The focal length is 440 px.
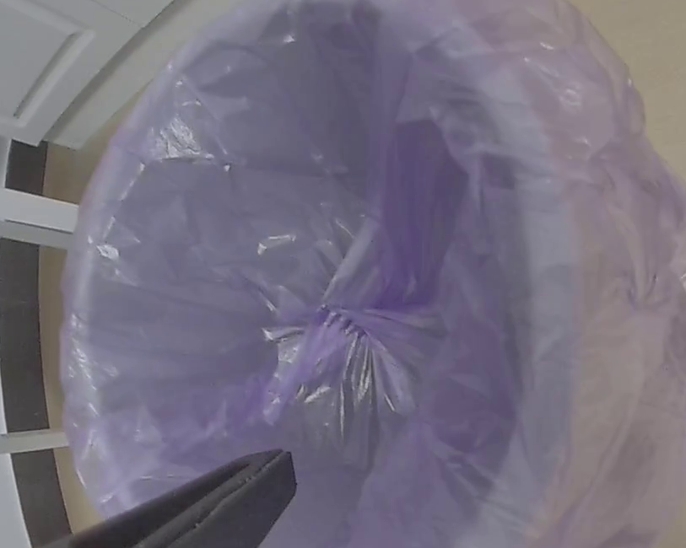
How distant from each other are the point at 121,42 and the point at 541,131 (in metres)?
0.712

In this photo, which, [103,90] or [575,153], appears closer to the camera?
[575,153]

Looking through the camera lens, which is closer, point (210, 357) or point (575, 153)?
point (575, 153)

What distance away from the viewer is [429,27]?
0.105 metres

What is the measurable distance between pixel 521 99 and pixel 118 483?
21.8 centimetres

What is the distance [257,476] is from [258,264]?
15.0cm

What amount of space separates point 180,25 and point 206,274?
542mm

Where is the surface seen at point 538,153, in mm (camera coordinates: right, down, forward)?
(39, -25, 81)

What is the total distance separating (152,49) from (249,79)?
0.592m

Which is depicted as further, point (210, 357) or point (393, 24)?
point (210, 357)

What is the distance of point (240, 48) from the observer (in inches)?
6.47

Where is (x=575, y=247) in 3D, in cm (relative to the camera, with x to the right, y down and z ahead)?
(4.4, -0.5, 7.5)

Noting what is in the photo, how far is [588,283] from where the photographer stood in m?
0.074

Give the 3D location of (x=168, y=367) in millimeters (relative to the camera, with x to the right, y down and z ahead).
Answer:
(-89, 46, 223)

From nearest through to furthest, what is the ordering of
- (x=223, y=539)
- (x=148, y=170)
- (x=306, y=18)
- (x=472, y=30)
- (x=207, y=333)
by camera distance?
(x=223, y=539) < (x=472, y=30) < (x=306, y=18) < (x=148, y=170) < (x=207, y=333)

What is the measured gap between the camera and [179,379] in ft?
0.733

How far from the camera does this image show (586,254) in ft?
0.246

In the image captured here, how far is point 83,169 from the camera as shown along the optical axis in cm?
83.8

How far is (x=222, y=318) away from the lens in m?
0.230

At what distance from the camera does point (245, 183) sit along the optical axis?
205 millimetres

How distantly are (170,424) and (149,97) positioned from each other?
0.488 feet

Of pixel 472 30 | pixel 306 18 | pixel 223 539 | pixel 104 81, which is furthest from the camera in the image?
pixel 104 81

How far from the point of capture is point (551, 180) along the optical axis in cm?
7.9
